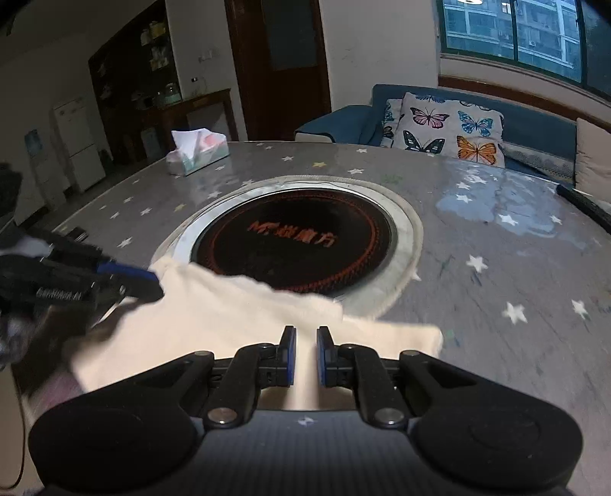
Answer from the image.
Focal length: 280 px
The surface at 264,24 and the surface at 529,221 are 2.644 meters apart.
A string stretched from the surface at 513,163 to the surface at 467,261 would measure 1.510 meters.
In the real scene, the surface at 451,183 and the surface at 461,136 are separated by 1.081 meters, point to point.
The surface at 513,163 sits 1.209 meters from the camera.
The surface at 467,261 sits 0.243 meters from the camera.
